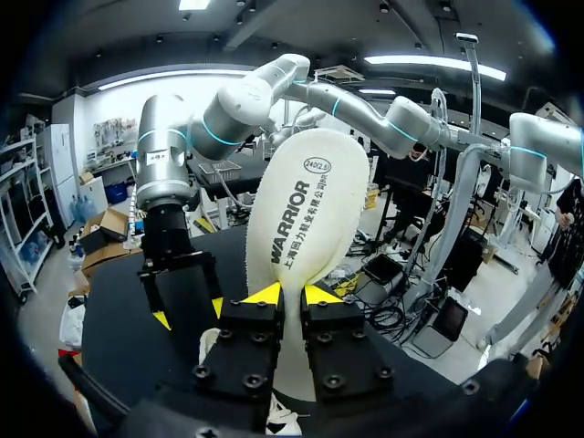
Quick one: depth of the spot at x=220, y=73?
a: 5693 millimeters
b: 9262 millimeters
c: 3499 millimeters
d: 2151 millimeters
c
Quick one: depth of the spot at x=363, y=67?
a: 3589 millimeters
b: 6923 millimeters
a
Quick one: depth of the spot at x=457, y=175?
a: 609 millimeters
b: 1071 millimeters
a
